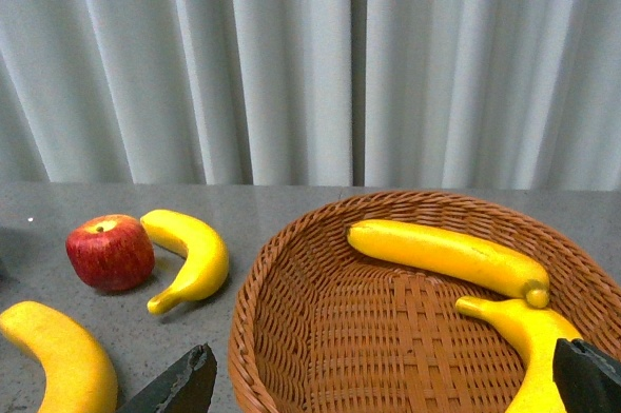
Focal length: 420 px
If the wicker basket at (373, 390) were picked up and set down at the red apple at (111, 253), it would have traveled across the image to the left.
Left/right direction to push the wicker basket at (373, 390) to the yellow banana at (80, 392): left.
Along the image's vertical axis, the yellow banana at (80, 392) is displaced from the red apple at (111, 253) in this direction: down.
toward the red apple at (111, 253), the camera-relative depth direction for the yellow banana at (80, 392): farther
The way the wicker basket at (373, 390) must go, vertically in the frame, to land at the red apple at (111, 253) is up.
